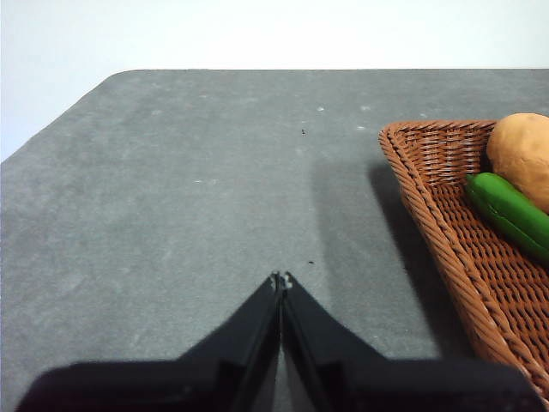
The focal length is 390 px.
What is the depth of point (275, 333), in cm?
11.2
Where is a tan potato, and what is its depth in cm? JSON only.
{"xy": [525, 154], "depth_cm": 31.3}
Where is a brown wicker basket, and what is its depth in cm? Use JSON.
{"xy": [437, 223], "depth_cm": 24.0}
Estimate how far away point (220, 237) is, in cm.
32.8
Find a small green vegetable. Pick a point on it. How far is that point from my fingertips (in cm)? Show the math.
Where the fingertips would meet: pixel (280, 285), depth ≈ 13.3 cm
Small green vegetable: pixel (510, 210), depth ≈ 29.9 cm
Forward = object depth - fingertip depth = 29.9 - 13.3 = 16.6 cm
Right of the fingertips ≈ 17.6 cm
Down from the fingertips ≈ -2.4 cm
Distance = sqrt(forward^2 + right^2 + down^2) = sqrt(16.6^2 + 17.6^2 + (-2.4)^2) = 24.3 cm
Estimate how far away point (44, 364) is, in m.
0.231
